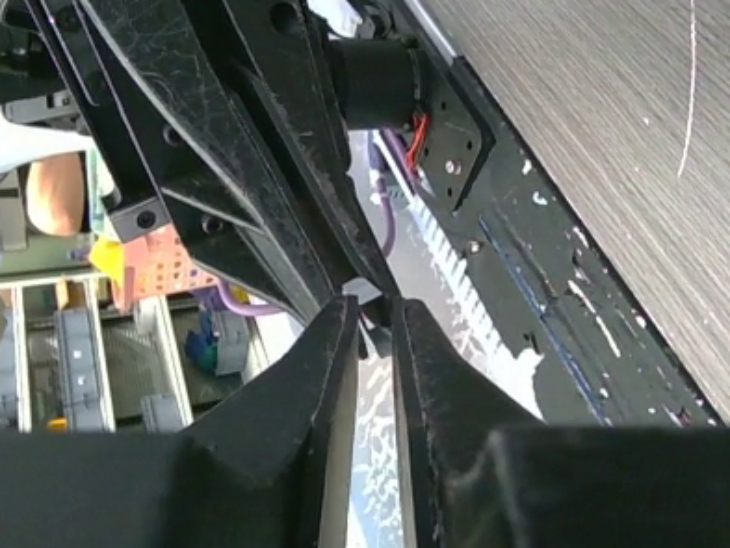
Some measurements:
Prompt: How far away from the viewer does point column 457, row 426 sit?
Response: 8.1 cm

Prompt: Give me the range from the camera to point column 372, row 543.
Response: 70.6 cm

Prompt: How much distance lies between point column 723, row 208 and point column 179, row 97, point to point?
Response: 22.9 cm

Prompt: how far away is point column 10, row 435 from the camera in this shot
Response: 3.5 cm

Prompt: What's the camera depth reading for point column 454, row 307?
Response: 50.4 cm

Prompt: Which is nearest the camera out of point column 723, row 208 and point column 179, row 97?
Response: point column 179, row 97

